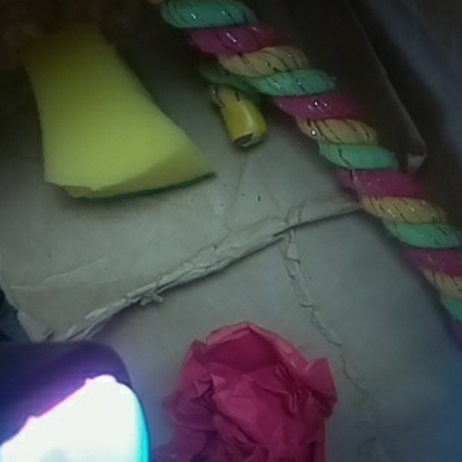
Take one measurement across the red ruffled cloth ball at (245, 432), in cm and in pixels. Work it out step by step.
True span ~ 5.0 cm
Endpoints: (174, 423), (325, 442)
Span in the image = sqrt((325 - 174)**2 + (442 - 423)**2) = 152 px
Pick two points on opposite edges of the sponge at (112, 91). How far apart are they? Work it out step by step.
True span ~ 5.5 cm
Endpoints: (101, 32), (131, 192)
Span in the image = sqrt((131 - 101)**2 + (192 - 32)**2) = 163 px
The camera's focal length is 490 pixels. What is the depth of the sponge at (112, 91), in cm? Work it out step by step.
Distance = focal length * true span / span in the image = 490 * 5.5 / 163 = 16.5 cm
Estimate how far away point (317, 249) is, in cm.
18.1
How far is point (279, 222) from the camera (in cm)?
18.0
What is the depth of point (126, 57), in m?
0.184
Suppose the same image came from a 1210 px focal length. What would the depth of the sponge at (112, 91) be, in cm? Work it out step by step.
Distance = focal length * true span / span in the image = 1210 * 5.5 / 163 = 40.8 cm
